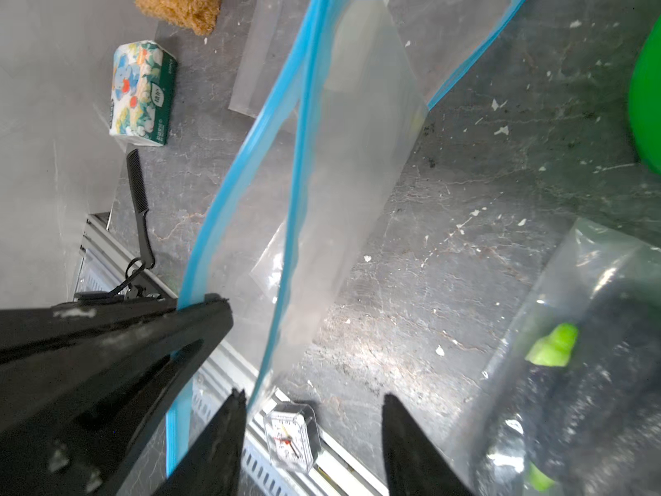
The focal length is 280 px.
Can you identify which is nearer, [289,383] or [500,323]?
[500,323]

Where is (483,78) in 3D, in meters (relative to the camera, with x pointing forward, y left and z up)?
(0.272, -0.144, 0.150)

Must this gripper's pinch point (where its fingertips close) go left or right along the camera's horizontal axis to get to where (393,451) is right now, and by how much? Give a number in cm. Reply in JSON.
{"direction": "right", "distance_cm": 2.3}

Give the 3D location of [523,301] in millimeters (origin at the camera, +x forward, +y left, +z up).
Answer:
(255, -170, -44)

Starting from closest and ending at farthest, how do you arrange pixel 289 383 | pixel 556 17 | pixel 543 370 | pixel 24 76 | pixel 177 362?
pixel 177 362 < pixel 543 370 < pixel 556 17 < pixel 289 383 < pixel 24 76

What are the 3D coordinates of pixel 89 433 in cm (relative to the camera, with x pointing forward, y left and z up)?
(7.9, 7.2, -5.2)

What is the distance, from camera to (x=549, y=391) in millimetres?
225

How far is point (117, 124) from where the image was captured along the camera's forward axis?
0.44m

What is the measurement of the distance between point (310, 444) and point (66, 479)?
0.29 meters

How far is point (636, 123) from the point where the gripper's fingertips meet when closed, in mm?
215

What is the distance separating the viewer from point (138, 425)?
88 mm

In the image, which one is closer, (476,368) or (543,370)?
(543,370)

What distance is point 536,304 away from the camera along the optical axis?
0.824 feet

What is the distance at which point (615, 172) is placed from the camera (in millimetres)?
232

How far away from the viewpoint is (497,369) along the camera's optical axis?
0.861ft

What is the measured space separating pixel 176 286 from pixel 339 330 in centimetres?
29.8

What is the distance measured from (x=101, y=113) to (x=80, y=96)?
38 millimetres

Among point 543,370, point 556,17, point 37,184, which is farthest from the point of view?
point 37,184

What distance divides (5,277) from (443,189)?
78.0cm

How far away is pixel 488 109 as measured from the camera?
269 millimetres

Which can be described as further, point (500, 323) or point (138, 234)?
point (138, 234)

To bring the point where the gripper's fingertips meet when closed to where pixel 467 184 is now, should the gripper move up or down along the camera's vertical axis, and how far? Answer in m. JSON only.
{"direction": "up", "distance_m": 0.108}

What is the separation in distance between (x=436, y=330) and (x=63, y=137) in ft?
2.30

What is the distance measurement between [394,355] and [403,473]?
0.779 ft

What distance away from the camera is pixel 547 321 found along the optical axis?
0.25m

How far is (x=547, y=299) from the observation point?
24.8cm

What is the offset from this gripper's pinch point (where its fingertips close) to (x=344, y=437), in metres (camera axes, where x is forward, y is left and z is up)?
(0.226, -0.019, -0.153)
